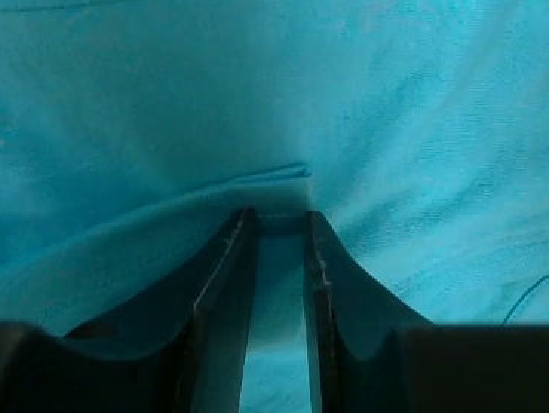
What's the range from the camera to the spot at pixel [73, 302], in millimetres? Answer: The depth is 147 mm.
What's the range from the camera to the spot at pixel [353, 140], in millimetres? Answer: The depth is 139 mm.
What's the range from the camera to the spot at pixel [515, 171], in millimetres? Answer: The depth is 150 mm.
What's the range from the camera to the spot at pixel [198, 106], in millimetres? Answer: The depth is 127 mm.
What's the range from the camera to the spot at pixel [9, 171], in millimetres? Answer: The depth is 131 mm.
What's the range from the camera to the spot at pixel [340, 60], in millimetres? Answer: The depth is 126 mm.
